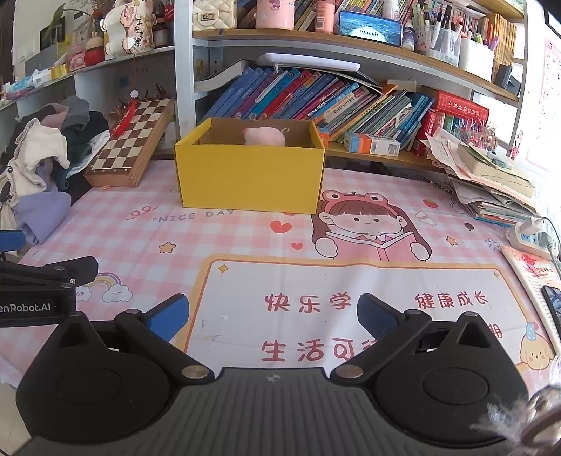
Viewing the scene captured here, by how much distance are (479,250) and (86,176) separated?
845 millimetres

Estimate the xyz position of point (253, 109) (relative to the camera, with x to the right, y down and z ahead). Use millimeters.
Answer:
(-47, -323, 630)

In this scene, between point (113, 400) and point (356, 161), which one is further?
point (356, 161)

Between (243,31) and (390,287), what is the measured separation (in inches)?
22.76

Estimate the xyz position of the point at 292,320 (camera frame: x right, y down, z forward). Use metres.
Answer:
(0.023, 0.094, 0.275)

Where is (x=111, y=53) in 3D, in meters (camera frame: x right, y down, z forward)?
(-0.374, -0.422, 0.419)

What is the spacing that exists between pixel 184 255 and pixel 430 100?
71.0 centimetres

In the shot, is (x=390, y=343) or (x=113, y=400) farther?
(x=390, y=343)

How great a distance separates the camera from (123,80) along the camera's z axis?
752 mm

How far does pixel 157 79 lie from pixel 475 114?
42.27 inches

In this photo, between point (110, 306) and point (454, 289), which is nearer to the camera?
point (110, 306)

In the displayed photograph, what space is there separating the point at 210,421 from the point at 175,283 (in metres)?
0.290

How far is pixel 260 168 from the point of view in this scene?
15.51 inches

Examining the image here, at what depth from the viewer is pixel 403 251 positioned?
1.222ft

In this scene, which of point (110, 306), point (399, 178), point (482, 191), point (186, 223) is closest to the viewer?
point (110, 306)

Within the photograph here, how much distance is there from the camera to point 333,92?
22.85 inches

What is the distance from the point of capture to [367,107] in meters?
0.591

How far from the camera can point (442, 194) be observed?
54.9 cm

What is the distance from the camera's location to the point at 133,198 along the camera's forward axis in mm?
472

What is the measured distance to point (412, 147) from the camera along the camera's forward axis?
25.90 inches

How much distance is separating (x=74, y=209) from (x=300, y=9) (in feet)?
2.289

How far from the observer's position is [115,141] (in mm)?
526

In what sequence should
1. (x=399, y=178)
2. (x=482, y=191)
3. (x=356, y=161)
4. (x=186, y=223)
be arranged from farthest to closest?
(x=356, y=161) → (x=399, y=178) → (x=482, y=191) → (x=186, y=223)
